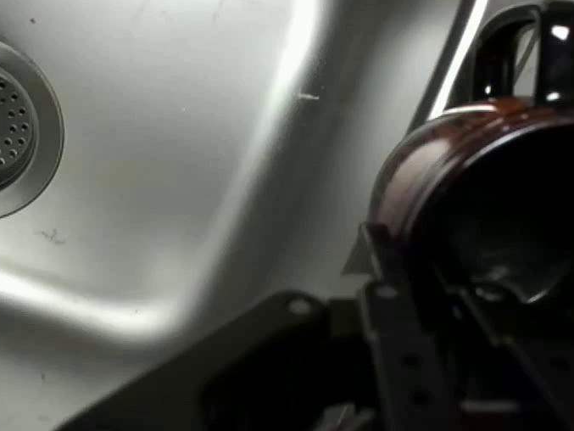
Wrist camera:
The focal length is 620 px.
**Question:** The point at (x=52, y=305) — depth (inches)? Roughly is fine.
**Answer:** 16

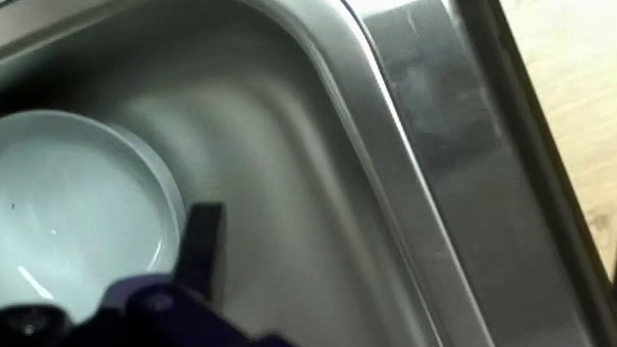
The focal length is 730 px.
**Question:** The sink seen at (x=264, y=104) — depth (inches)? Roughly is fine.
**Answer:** 21

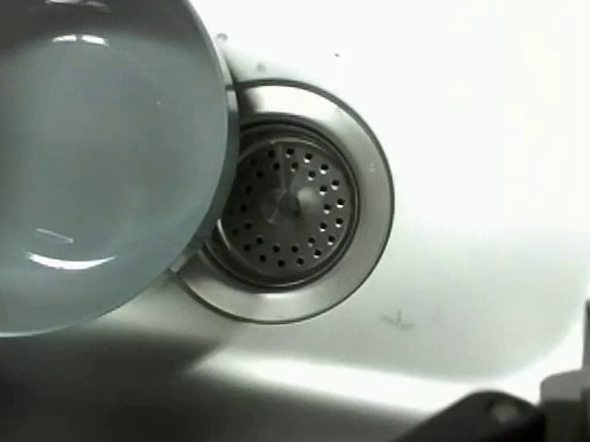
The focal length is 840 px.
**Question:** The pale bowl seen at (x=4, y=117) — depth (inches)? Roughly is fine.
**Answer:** 17

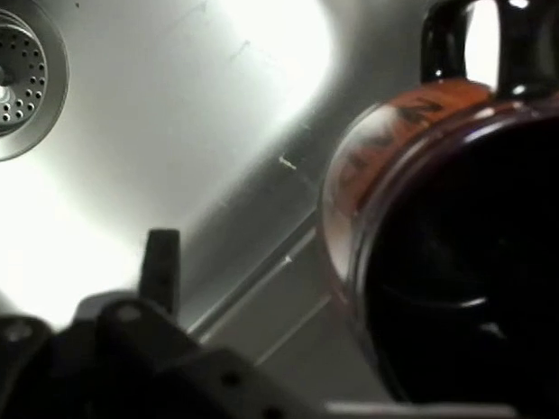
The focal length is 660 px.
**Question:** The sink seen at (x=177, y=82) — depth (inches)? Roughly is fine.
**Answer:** 16

